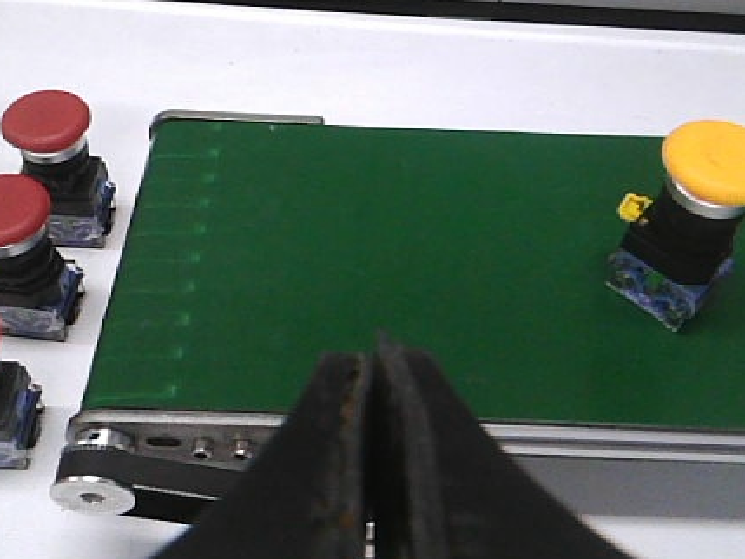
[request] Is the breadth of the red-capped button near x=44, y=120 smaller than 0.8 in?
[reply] no
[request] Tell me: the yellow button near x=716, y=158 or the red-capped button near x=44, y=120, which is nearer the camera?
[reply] yellow button
